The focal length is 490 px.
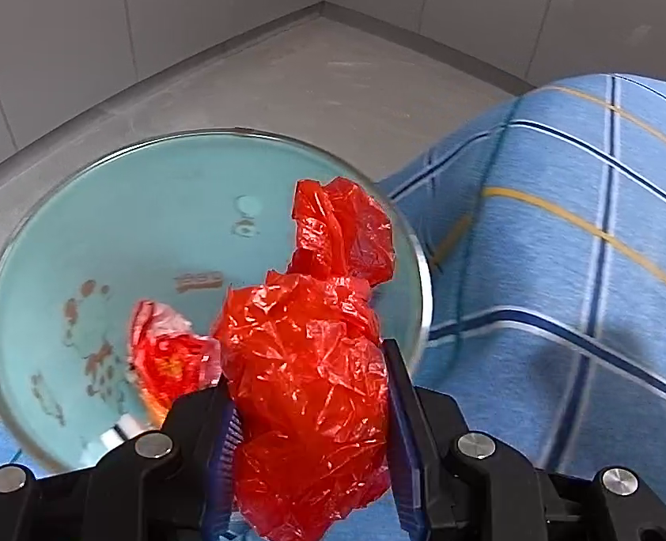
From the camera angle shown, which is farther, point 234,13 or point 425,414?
point 234,13

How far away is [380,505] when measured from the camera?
0.184 metres

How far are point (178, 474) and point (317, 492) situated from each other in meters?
0.029

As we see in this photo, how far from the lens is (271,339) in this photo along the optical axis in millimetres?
97

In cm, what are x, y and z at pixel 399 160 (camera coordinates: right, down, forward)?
(17.3, -28.3, 124.1)

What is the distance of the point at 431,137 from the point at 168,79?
787 millimetres

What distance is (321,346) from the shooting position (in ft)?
0.316

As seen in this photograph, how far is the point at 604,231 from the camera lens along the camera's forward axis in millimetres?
243

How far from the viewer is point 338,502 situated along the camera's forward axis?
0.308 feet

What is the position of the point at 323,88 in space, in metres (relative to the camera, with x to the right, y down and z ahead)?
(-0.025, -0.556, 1.422)

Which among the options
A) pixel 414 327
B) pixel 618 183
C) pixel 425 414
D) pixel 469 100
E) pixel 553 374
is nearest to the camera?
pixel 425 414

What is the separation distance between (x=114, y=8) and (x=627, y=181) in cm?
118.4

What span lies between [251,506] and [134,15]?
1.293 m

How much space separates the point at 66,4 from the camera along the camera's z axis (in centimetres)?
87.5

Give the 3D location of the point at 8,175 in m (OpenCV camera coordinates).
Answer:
(-0.827, -0.229, 1.031)

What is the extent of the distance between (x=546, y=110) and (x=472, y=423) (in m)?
0.241

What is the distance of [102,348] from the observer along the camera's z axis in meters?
0.324

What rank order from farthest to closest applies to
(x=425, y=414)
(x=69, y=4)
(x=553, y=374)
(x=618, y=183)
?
1. (x=69, y=4)
2. (x=618, y=183)
3. (x=553, y=374)
4. (x=425, y=414)

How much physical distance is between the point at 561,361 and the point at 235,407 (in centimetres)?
14.9

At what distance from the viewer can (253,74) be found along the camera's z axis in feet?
4.694

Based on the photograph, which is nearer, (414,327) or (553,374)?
(553,374)

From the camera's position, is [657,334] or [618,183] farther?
[618,183]

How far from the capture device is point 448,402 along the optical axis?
0.315ft
